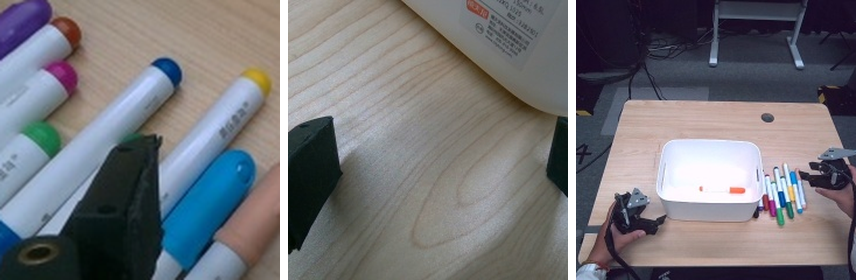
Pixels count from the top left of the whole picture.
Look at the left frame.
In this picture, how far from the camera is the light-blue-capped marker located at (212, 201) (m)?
0.157 metres.
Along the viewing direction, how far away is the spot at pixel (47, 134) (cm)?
17.8 centimetres.
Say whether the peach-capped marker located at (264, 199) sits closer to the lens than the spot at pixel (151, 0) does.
Yes.
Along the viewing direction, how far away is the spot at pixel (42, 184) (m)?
0.167 metres.
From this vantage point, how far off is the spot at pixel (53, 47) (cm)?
19.6 centimetres.
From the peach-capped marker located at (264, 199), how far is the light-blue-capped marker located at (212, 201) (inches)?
0.7 inches.
